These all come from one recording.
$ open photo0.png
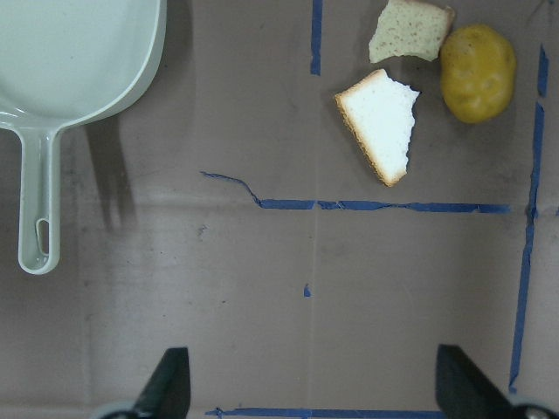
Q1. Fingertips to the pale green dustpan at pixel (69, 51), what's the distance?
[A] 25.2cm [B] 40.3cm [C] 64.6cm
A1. B

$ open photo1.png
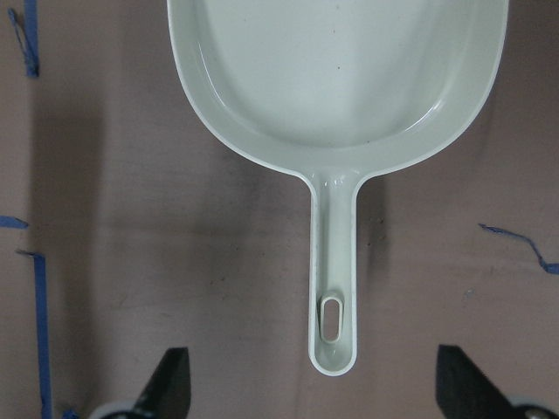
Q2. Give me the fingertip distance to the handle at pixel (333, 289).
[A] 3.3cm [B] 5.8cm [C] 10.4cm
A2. C

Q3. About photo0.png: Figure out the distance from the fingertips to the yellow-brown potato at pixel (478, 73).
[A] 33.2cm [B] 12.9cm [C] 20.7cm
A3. A

